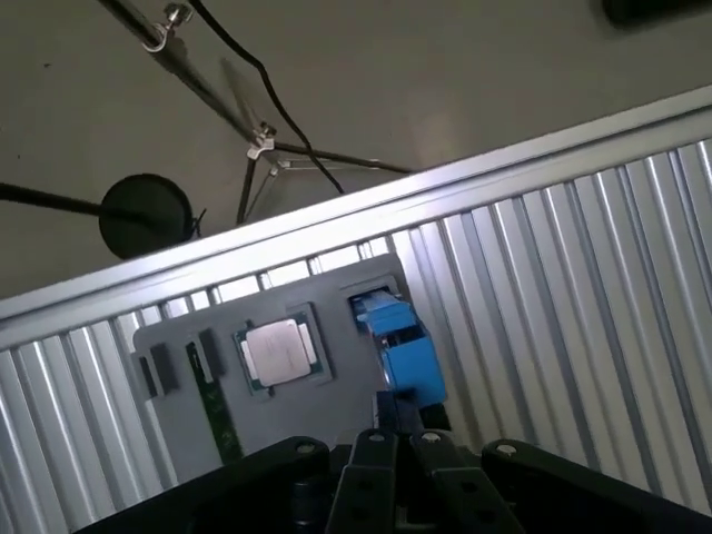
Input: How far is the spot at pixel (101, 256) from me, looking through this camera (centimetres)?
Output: 110.1 centimetres
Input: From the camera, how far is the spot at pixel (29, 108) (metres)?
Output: 1.105 metres
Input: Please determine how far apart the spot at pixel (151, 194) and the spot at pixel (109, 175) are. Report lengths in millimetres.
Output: 139 millimetres
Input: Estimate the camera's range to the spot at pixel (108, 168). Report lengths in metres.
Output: 1.096 metres
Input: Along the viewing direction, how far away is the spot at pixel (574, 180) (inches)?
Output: 13.0 inches
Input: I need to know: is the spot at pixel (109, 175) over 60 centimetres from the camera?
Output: yes
